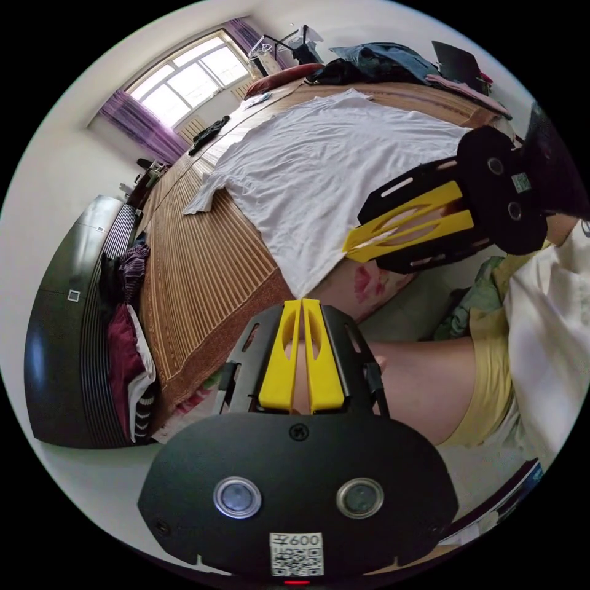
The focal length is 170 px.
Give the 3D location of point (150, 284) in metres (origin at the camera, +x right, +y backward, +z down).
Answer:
(-0.637, -0.578, -0.070)

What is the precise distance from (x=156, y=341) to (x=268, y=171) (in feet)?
2.13

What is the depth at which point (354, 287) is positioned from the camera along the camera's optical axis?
0.29 meters

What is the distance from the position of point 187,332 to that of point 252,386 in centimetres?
41.6

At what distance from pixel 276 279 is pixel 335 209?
0.17 meters

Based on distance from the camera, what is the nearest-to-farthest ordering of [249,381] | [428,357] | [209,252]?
[249,381], [428,357], [209,252]

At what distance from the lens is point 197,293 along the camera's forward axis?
402 mm

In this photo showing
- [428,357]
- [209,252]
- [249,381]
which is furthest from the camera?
[209,252]

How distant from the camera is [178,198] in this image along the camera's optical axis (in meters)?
0.71

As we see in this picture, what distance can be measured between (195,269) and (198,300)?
10.3 cm

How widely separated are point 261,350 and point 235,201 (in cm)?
50.7

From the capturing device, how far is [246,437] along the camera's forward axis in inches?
1.73

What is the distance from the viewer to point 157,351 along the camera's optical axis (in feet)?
1.45

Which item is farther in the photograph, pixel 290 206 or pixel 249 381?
pixel 290 206

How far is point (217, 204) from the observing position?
0.49 m

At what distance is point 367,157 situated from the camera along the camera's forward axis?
295 millimetres

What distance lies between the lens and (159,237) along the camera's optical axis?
0.67 m

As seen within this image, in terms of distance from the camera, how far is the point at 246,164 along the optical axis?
48.6 cm

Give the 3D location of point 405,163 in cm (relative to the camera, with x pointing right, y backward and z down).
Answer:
(22.3, -24.9, -28.7)

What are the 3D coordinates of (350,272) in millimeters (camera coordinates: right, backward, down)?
(87, -282, -48)

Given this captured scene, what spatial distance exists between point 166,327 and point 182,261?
0.722 feet

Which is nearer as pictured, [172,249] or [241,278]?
[241,278]

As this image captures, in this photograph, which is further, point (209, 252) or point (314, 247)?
point (209, 252)
